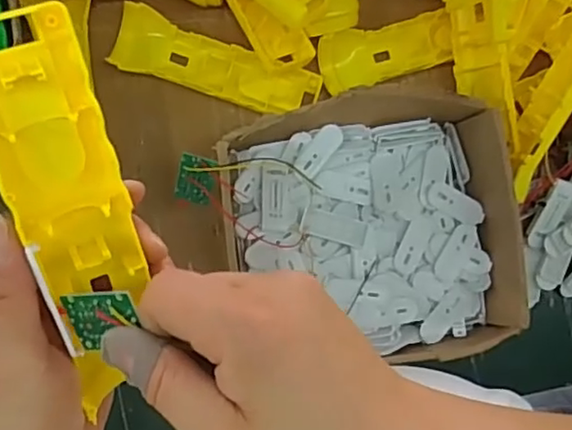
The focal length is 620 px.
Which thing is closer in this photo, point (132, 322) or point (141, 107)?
point (132, 322)

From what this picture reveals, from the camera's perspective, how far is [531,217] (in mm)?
511

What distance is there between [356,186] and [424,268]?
0.082m

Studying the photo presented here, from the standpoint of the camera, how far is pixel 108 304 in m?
0.225

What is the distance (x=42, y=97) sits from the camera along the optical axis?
0.225 meters

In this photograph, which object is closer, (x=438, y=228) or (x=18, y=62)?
(x=18, y=62)

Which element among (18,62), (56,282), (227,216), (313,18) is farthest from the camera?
(313,18)

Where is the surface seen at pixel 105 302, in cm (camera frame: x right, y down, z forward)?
(-6.7, 3.2, 22.5)

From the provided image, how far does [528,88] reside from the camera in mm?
518

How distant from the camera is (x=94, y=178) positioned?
0.238 meters

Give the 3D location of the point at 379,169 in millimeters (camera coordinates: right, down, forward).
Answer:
(73, -35, 490)

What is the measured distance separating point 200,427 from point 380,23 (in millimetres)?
421

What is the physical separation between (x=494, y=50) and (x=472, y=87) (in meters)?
0.033

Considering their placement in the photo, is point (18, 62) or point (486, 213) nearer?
point (18, 62)

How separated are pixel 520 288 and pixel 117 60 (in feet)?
1.146

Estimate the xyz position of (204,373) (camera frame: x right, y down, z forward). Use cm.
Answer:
(-2.7, 5.3, 20.5)

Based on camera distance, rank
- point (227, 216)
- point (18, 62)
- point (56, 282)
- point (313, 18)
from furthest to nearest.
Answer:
point (313, 18) → point (227, 216) → point (56, 282) → point (18, 62)

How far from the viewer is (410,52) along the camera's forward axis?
0.518 meters

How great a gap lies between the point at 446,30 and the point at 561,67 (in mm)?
95

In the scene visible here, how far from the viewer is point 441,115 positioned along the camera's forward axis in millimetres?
489

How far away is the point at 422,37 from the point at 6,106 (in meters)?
0.382

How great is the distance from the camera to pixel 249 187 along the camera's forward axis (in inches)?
18.75

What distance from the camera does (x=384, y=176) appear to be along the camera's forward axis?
1.604 ft
